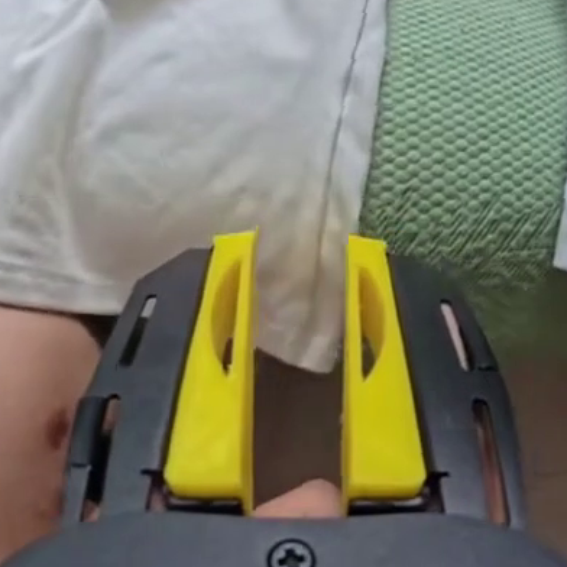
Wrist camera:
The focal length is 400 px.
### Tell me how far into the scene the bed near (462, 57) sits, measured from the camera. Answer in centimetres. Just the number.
21.2

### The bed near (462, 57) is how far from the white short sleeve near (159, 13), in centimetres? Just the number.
19.7

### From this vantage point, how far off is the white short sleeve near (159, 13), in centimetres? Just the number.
22.0

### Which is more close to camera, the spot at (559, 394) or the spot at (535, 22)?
spot at (535, 22)

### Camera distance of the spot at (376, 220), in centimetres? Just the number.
20.9

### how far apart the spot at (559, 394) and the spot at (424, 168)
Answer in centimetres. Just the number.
76.2

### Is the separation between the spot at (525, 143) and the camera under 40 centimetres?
Yes.

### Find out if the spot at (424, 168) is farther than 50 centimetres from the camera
No.

